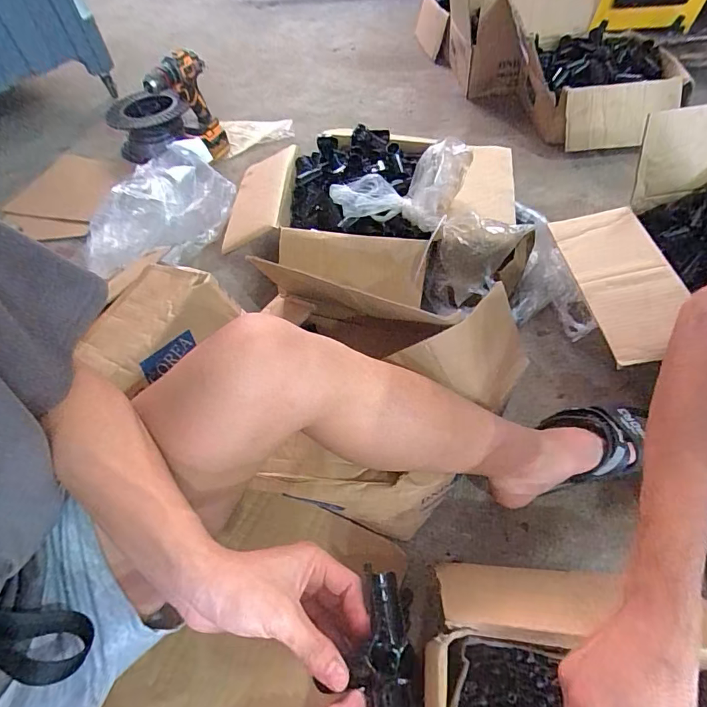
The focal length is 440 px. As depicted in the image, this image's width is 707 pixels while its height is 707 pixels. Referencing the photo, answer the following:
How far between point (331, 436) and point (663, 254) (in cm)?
61.2

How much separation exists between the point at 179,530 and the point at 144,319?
37.1cm

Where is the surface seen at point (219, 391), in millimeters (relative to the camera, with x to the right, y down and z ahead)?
(-113, 32, 367)

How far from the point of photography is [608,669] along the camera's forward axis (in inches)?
12.68

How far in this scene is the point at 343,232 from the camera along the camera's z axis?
2.592ft

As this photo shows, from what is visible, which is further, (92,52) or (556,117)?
(92,52)

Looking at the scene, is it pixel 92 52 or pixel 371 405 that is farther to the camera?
pixel 92 52

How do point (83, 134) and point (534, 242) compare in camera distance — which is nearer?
point (534, 242)

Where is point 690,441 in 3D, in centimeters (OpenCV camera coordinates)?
(27.4, 7.1, 35.4)

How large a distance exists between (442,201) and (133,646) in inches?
29.19

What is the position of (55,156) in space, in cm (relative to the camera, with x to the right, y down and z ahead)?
(-94.8, -62.6, 138.7)

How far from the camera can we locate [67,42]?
143.3 centimetres

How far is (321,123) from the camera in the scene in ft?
4.368

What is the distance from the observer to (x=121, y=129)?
50.85 inches

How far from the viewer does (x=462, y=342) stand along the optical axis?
53.4cm

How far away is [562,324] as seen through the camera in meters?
0.759

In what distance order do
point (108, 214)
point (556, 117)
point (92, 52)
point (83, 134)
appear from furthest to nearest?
point (92, 52), point (83, 134), point (556, 117), point (108, 214)

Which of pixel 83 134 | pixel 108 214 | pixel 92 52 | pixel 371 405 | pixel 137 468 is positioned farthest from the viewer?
pixel 92 52

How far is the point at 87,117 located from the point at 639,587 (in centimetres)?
169.8

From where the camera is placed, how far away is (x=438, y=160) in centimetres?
72.9

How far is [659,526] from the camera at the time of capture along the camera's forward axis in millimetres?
349

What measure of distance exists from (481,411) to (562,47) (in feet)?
3.575

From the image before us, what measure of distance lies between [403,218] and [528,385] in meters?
0.357
